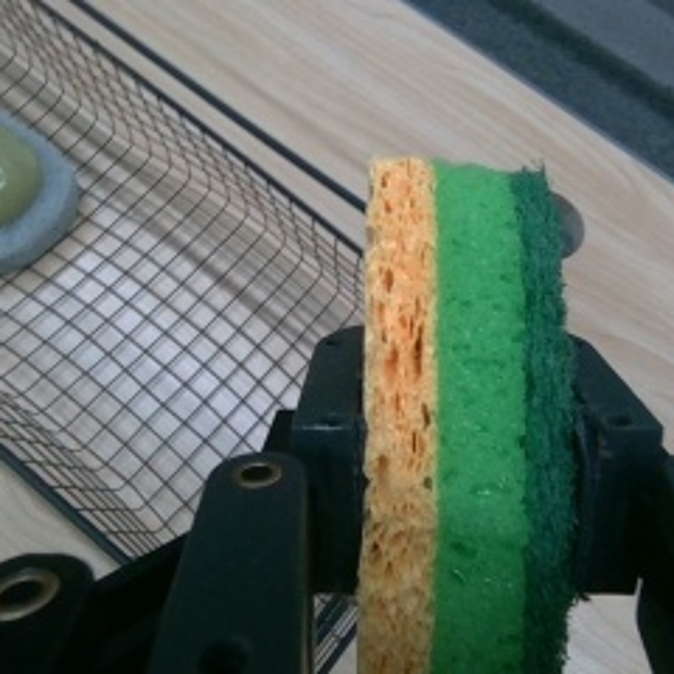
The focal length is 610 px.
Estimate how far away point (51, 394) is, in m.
0.287
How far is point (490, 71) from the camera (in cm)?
40.4
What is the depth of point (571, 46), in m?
1.267
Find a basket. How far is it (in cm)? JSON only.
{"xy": [113, 358], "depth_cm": 29.7}
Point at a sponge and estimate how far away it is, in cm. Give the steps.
Location: (467, 374)
Opposite edges: (366, 414), (568, 414)
Apparent size = 568 - 366 = 202 px
True size ≈ 2.5 cm
Distance = focal length · true size / apparent size = 610 · 2.5 / 202 = 7.5 cm
